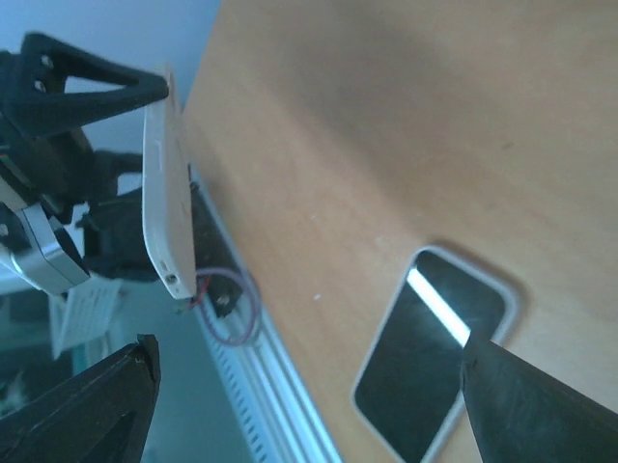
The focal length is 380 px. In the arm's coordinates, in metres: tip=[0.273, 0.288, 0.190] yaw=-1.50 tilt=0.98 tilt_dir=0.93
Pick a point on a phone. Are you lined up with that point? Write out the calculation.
Phone: pixel (408, 397)
Where the gripper would land if it went straight down: (547, 314)
Offset right in the picture ≈ -0.090 m
Offset up in the picture ≈ -0.064 m
Picture right, in the arm's axes = (cos(yaw), sin(yaw)) = (cos(-1.50), sin(-1.50)) = (0.071, -0.997)
Picture up, in the arm's axes = (-sin(yaw), cos(yaw)) = (0.997, 0.071)
Move = offset right × picture right + offset up × picture up = -0.090 × (0.071, -0.997) + (-0.064) × (0.997, 0.071) = (-0.070, 0.085) m
Goal = tip + move = (0.273, 0.288) + (-0.070, 0.085) = (0.203, 0.373) m
Distance to move = √((-0.070)² + 0.085²) = 0.110 m
Lined up (within 0.02 m)? 0.110 ≥ 0.02, so no
